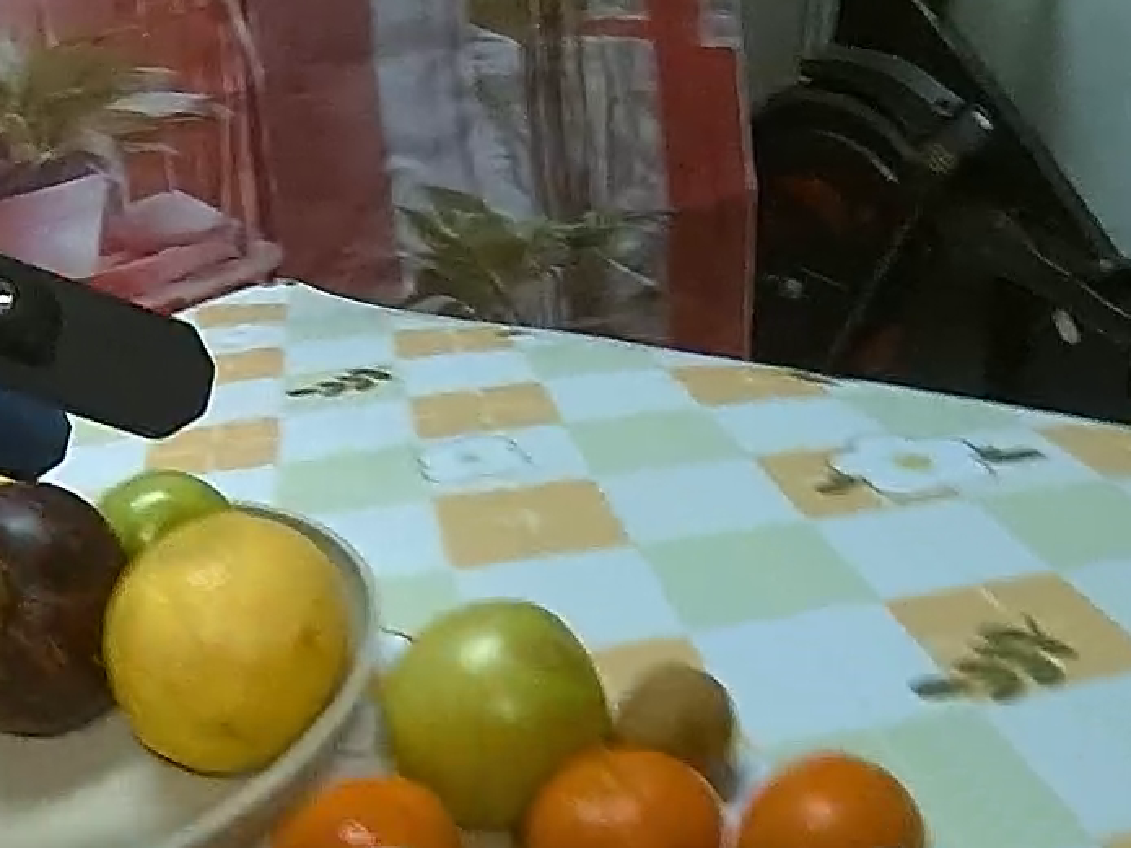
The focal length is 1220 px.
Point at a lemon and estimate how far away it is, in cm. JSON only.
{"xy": [227, 629], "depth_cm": 24.4}
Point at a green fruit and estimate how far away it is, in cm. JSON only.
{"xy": [497, 695], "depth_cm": 23.6}
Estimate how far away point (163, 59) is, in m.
0.908
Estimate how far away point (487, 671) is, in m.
0.238
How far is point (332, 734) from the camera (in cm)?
24.4
